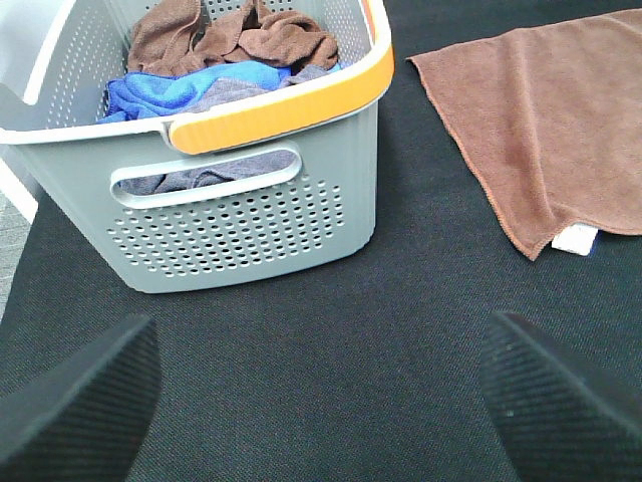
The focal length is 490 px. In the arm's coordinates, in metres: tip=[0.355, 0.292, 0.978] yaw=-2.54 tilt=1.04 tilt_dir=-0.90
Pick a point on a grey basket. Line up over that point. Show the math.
Grey basket: pixel (240, 202)
Going straight down, the gripper lands: below the picture
Offset right in the picture ≈ -0.069 m
Offset up in the picture ≈ 0.175 m
Picture right, in the arm's axes = (cos(yaw), sin(yaw)) = (cos(-2.54), sin(-2.54)) = (-0.824, -0.566)
Picture up, in the arm's axes = (-sin(yaw), cos(yaw)) = (0.566, -0.824)
Move = offset right * picture right + offset up * picture up = -0.069 * (-0.824, -0.566) + 0.175 * (0.566, -0.824) = (0.156, -0.105) m
Goal = tip + move = (0.355, 0.292) + (0.156, -0.105) = (0.511, 0.187) m
Length of the move = sqrt(0.156^2 + (-0.105)^2) = 0.188 m
Lined up to begin with (within 0.02 m)? 0.188 >= 0.02, so no
